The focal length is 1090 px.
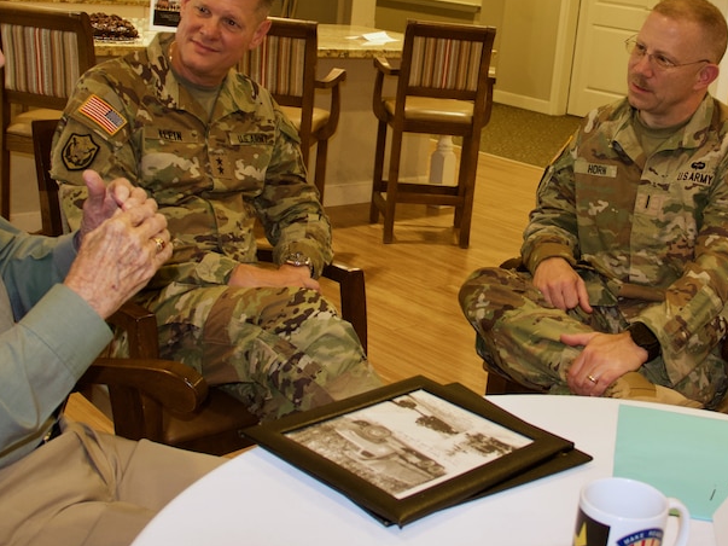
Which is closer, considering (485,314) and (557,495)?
(557,495)

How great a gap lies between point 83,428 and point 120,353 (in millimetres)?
604

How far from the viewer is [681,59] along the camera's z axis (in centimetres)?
242

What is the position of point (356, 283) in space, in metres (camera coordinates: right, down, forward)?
(-0.02, 0.02, 2.48)

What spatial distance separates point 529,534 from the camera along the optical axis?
1.24m

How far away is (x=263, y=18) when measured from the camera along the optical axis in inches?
104

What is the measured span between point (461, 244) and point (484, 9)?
494 cm

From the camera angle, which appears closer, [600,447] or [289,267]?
[600,447]

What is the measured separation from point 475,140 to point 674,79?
2.78 m

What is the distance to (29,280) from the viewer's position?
1891 mm

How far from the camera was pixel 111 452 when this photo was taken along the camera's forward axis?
1753 mm

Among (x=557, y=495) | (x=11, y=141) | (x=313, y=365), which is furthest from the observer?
(x=11, y=141)

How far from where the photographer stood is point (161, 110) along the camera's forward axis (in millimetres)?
2558

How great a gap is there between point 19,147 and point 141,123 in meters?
2.01

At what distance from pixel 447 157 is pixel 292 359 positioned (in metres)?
3.65

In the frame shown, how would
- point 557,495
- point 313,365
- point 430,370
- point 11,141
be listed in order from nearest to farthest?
point 557,495 < point 313,365 < point 430,370 < point 11,141

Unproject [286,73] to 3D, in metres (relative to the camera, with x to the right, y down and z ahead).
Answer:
(-0.32, -0.84, 4.61)

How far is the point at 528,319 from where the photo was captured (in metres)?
2.44

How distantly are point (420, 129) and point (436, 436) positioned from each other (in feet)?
12.7

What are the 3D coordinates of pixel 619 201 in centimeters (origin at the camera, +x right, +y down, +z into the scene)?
(61, -17, 257)

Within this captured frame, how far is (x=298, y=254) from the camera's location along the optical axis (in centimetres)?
260

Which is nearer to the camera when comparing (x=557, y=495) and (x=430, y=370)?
(x=557, y=495)

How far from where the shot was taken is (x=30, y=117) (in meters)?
4.47
